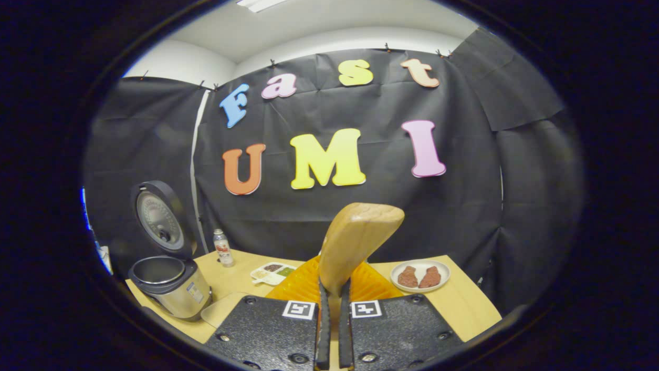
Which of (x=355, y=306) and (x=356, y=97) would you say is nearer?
(x=355, y=306)

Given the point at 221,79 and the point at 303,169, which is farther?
the point at 221,79

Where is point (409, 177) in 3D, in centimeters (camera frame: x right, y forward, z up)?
(35.5, 68.5, 4.0)

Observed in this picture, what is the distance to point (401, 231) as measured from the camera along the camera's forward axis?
68.1 centimetres

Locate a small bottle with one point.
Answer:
[222,247]

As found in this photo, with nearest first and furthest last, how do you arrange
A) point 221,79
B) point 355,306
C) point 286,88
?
point 355,306 → point 286,88 → point 221,79

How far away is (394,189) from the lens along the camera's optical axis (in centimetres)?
70.1

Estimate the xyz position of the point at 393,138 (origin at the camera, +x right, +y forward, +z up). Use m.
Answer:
(0.299, 0.727, 0.250)

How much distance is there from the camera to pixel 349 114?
0.808 meters

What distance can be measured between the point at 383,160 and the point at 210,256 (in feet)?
3.407

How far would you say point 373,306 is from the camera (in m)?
0.059

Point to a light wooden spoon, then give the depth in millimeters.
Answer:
[358, 238], 77 millimeters

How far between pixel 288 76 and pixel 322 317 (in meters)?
1.244

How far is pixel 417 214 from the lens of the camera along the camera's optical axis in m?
0.669

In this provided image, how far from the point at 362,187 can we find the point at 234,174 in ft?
2.382

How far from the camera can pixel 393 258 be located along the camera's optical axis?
68.2cm

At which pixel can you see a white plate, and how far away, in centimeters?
(421, 275), 42.8 centimeters

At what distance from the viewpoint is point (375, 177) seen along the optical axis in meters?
0.729

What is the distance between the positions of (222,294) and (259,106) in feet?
3.667

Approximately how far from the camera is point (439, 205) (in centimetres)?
64.5
